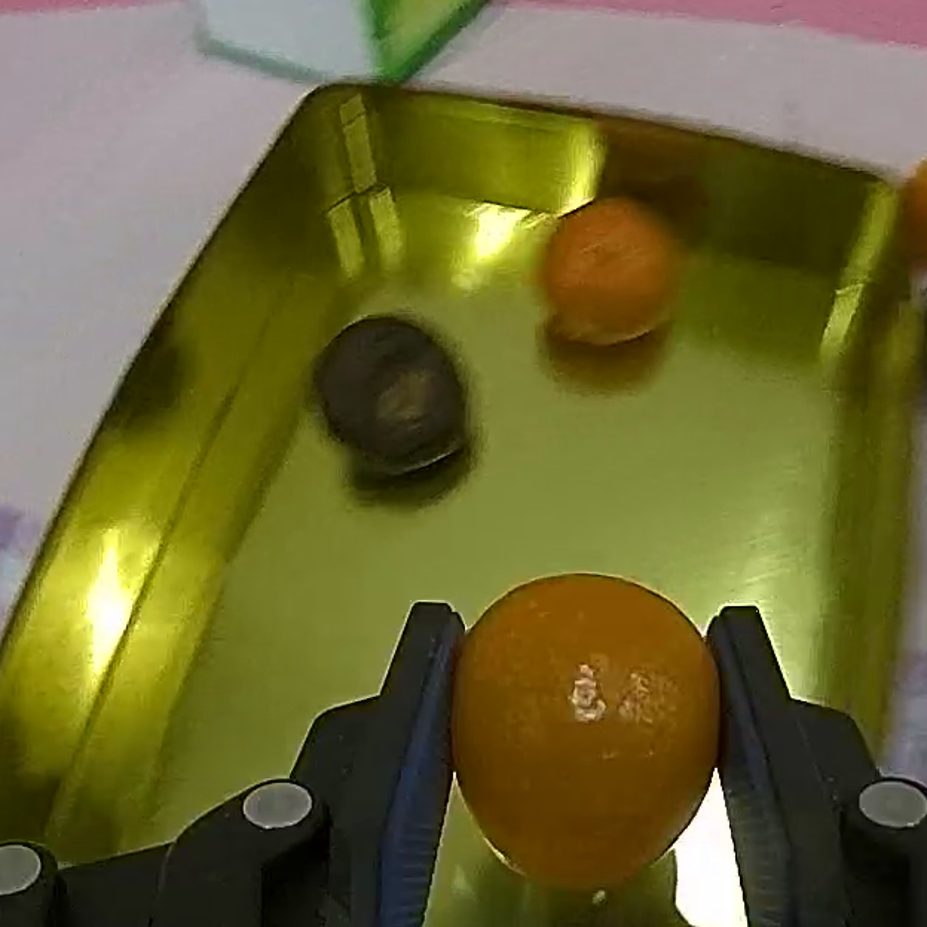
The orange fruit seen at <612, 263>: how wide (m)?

0.037

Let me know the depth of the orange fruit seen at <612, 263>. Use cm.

23.9

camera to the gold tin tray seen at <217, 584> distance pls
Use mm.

219

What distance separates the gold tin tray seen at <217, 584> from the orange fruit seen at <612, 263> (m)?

0.133

